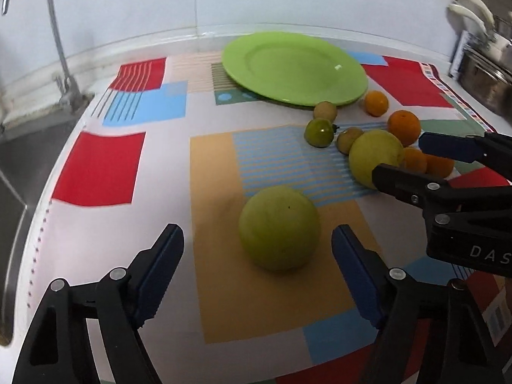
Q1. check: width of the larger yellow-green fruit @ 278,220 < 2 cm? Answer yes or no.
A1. no

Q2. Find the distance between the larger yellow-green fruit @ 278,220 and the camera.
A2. 11.6 cm

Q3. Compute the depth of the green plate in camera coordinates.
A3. 33.7 cm

